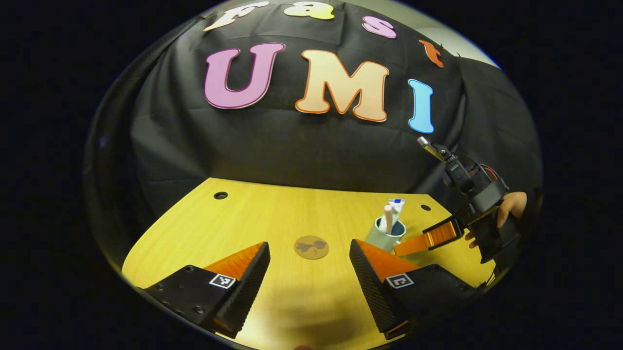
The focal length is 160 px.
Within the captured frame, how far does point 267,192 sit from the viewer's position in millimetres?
572

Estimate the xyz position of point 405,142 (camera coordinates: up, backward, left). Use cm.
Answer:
(17.8, -56.6, -40.5)

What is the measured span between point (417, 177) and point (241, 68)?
3.013ft

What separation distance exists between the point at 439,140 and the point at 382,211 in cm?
52.8

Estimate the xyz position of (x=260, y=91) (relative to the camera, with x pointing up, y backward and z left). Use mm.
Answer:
(323, -416, 166)

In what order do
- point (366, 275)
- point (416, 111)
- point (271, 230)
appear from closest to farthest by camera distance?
1. point (366, 275)
2. point (271, 230)
3. point (416, 111)

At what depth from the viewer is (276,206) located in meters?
0.487

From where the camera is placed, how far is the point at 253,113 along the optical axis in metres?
0.461

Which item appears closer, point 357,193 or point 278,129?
point 278,129

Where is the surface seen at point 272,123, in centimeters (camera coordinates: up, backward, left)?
(21.6, -49.3, 13.3)

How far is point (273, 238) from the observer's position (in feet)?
1.132

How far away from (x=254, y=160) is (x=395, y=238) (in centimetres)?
53.8

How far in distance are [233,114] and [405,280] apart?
0.601 metres

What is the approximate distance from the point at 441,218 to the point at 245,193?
821 millimetres

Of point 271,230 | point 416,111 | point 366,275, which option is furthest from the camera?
point 416,111

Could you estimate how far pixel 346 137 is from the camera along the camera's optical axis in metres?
0.552

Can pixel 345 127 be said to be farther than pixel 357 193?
No

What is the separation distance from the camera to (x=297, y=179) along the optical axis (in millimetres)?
625

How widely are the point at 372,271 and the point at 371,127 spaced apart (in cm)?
57.3

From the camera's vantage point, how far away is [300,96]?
451mm

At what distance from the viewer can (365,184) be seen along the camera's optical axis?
65.4cm

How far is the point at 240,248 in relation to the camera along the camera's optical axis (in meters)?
0.291
